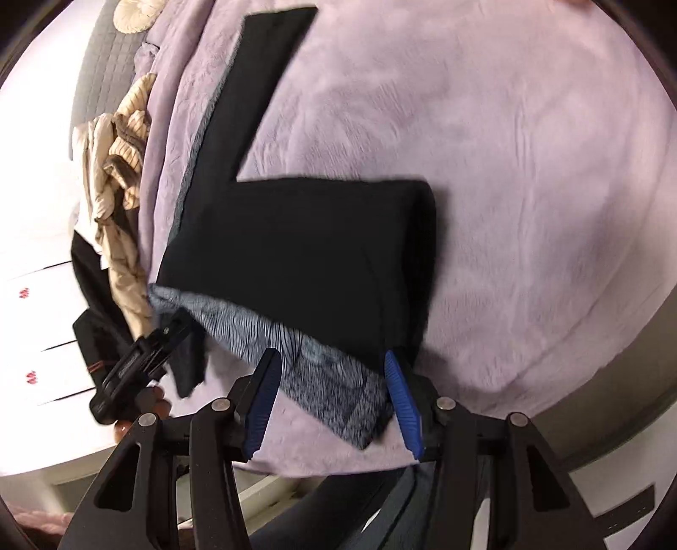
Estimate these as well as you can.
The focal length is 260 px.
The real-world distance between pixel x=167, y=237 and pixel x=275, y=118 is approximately 0.37 m.
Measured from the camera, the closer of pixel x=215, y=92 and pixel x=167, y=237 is pixel x=215, y=92.
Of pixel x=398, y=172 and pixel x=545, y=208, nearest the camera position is pixel x=545, y=208.
